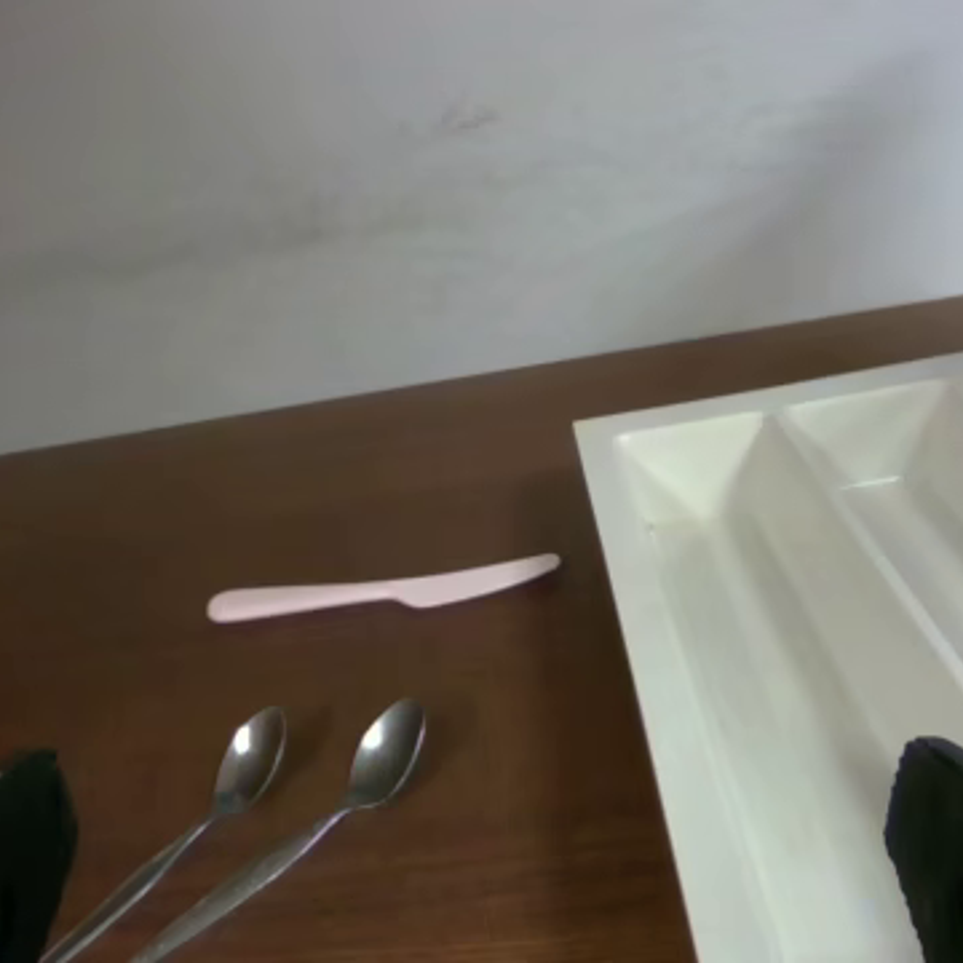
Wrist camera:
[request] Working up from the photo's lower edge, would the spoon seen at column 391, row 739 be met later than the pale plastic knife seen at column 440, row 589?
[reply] no
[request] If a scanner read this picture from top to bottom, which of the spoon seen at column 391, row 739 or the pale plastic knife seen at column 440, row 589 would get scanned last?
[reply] the spoon
